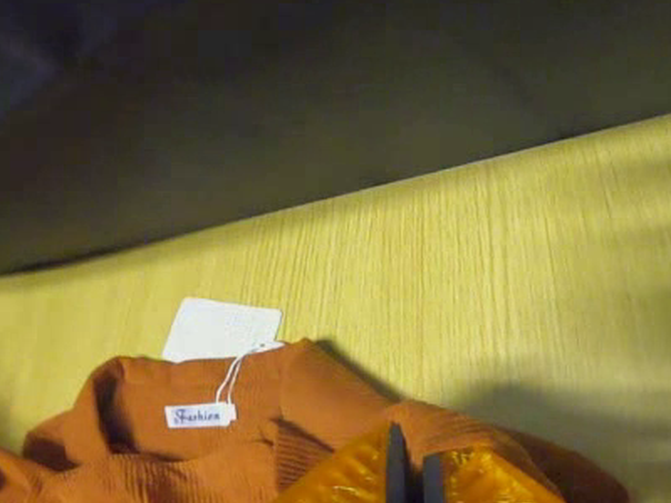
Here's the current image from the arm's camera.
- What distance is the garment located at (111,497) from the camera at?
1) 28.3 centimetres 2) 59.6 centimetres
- 1
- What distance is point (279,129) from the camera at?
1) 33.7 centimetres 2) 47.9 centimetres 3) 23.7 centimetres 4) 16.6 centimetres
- 3
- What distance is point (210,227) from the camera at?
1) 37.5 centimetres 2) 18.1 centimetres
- 1
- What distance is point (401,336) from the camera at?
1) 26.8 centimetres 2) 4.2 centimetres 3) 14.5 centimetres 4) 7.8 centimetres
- 1
